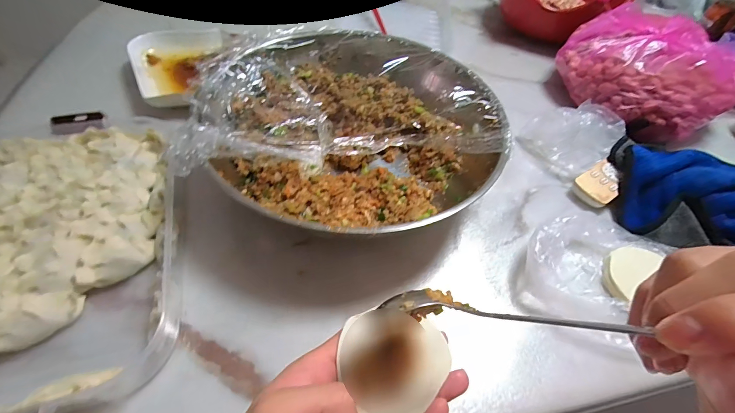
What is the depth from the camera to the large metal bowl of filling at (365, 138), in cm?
42.2
